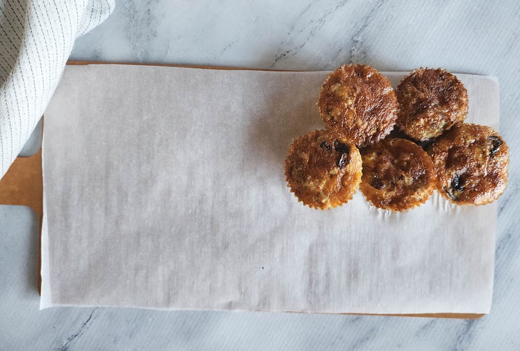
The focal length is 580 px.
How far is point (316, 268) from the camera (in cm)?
51.9
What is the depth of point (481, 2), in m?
0.527
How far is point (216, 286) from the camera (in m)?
0.519
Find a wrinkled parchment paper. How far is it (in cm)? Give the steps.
Position in the image: (234, 205)
Edges: (44, 164), (493, 258)
Size in pixels = √((493 − 44)² + (258 − 164)²) = 459 px
Physical size ≈ 41.0 cm
Distance from the camera = focal length × physical size ÷ size in pixels = 580 × 41.0 ÷ 459 = 51.8 cm
